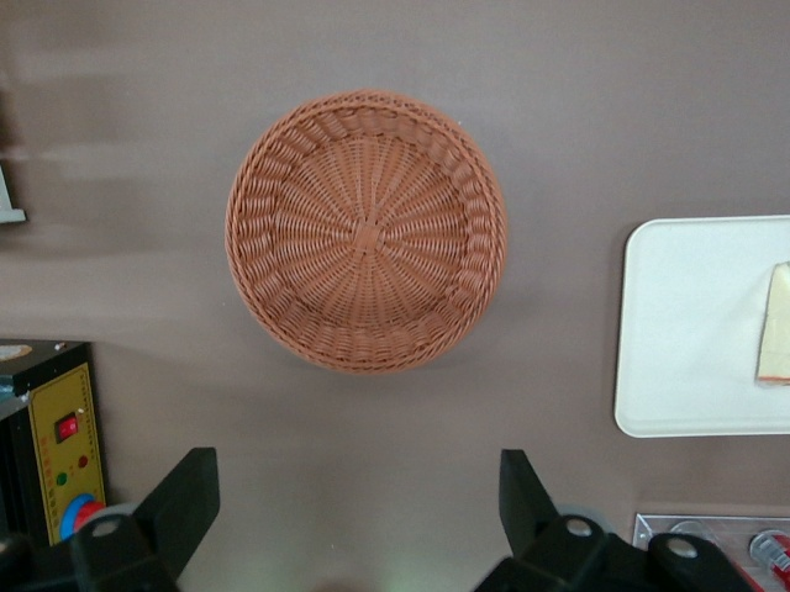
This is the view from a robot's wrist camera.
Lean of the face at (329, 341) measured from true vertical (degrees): 37
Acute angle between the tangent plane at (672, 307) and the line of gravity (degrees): 90
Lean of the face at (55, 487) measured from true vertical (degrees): 1
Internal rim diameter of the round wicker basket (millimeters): 275
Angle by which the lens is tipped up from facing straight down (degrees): 12
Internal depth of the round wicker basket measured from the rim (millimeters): 47
